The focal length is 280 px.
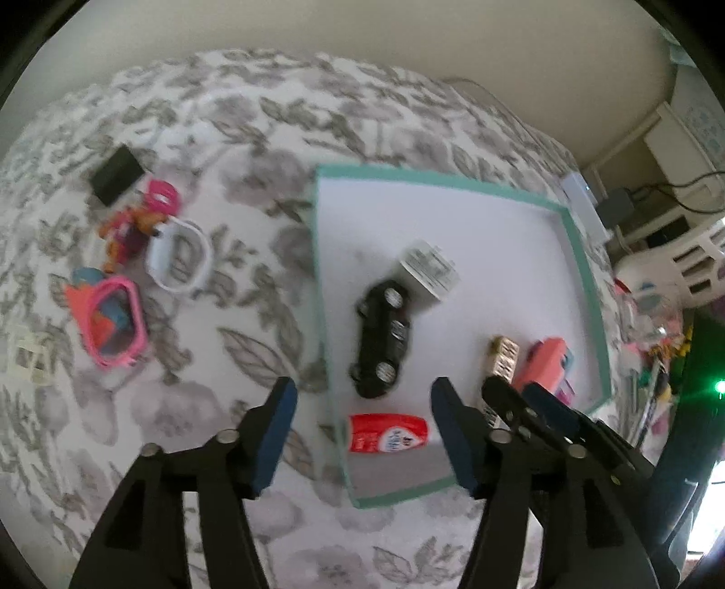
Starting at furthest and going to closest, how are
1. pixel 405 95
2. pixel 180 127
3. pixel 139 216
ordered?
1. pixel 405 95
2. pixel 180 127
3. pixel 139 216

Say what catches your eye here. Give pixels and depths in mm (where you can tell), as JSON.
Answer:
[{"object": "red capsule", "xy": [385, 433], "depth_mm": 156}, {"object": "black toy car", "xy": [383, 342], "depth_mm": 160}, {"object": "small doll", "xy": [136, 218], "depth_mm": 147}, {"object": "black block", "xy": [118, 175]}, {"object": "teal-rimmed white tray", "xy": [585, 272], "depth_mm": 241}, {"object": "white charger", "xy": [428, 270], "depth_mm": 165}]

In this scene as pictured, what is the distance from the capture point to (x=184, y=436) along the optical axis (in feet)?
0.481

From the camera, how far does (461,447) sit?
79 millimetres

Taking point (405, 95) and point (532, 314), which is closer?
point (532, 314)

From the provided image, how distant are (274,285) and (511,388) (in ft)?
0.551

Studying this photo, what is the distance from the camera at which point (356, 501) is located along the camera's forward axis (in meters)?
0.142

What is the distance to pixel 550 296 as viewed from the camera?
0.793ft

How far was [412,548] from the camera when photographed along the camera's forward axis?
157 mm

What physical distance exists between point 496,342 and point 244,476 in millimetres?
200

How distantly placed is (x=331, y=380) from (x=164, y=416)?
122 millimetres

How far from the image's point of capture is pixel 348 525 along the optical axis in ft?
0.507

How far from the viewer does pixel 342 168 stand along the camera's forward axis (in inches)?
7.36

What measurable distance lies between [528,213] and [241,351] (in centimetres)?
31.3

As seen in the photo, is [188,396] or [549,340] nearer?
[188,396]

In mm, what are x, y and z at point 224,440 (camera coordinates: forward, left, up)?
(73, 43, -40)

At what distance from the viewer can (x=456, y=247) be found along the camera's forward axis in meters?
0.224

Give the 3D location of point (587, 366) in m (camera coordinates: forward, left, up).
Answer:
(0.236, -0.259, -0.063)
